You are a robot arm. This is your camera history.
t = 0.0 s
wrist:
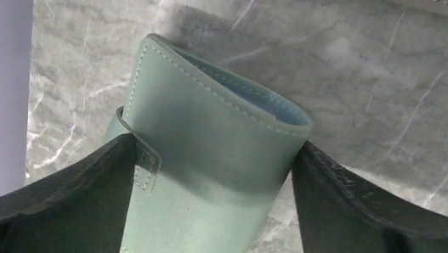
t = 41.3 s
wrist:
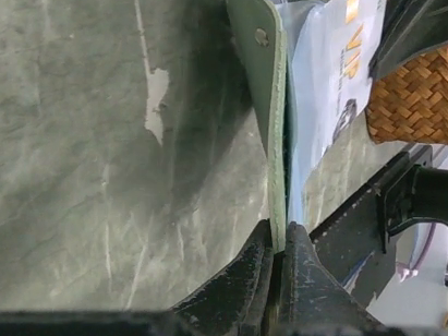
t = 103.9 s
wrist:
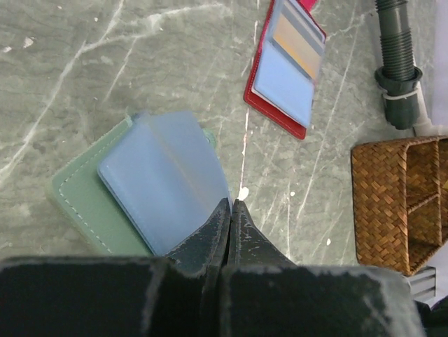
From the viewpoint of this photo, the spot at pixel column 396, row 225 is 15.8 inches away.
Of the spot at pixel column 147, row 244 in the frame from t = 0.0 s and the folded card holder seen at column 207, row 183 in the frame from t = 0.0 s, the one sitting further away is the spot at pixel column 147, row 244 in the frame from t = 0.0 s.
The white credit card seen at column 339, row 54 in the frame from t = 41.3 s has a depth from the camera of 7.3 inches.
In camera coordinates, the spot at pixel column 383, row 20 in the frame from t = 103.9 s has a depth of 17.9 inches.
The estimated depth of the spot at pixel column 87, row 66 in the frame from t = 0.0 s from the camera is 6.9 inches.
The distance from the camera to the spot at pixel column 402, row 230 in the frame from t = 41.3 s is 19.1 inches.
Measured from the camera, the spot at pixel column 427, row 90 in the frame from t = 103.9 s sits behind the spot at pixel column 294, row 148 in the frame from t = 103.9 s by 12.5 inches.
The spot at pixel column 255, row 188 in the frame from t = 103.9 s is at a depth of 12.9 inches.
